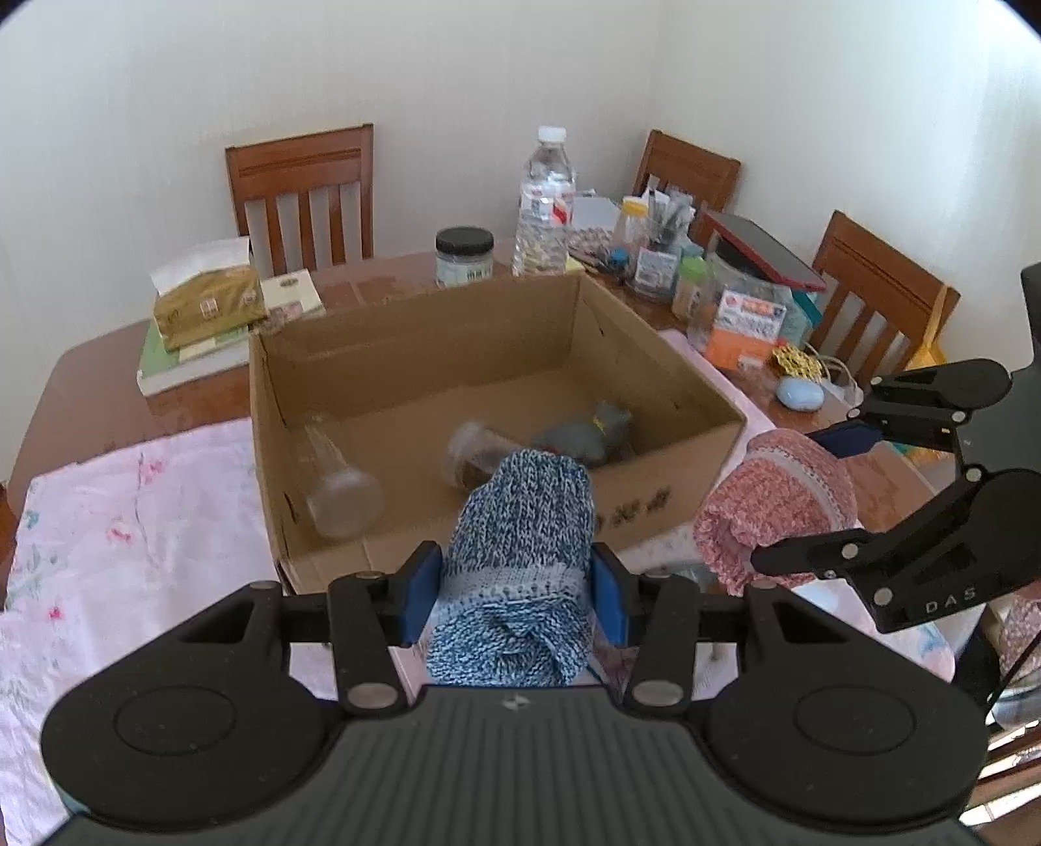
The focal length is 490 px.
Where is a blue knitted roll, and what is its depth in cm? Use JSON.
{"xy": [511, 612], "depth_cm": 11.9}
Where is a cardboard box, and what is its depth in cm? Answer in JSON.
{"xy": [522, 356], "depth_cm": 45.7}
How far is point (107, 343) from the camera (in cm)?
48.7
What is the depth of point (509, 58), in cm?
104.1
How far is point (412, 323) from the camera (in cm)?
38.8
